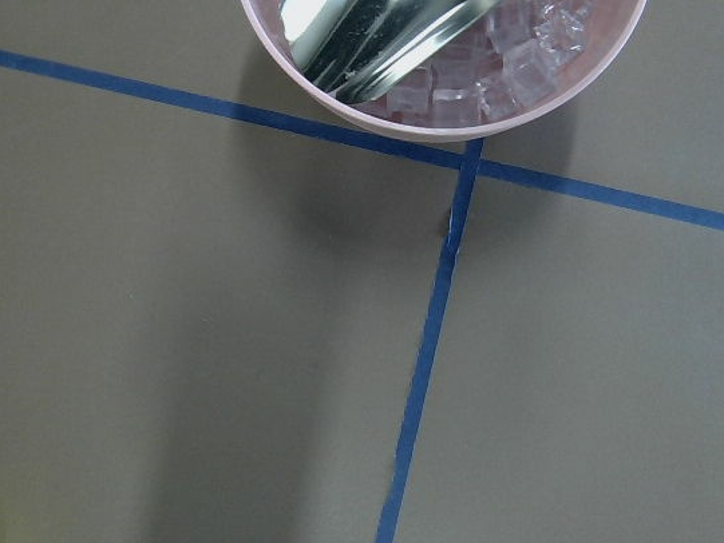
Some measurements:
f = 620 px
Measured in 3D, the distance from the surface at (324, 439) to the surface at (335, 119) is 19 cm.
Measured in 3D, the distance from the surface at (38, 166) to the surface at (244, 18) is 16 cm.
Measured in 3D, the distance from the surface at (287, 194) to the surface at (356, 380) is 12 cm.
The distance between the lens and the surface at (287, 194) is 38 cm.
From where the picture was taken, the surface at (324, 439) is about 37 cm away.
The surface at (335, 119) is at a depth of 38 cm.
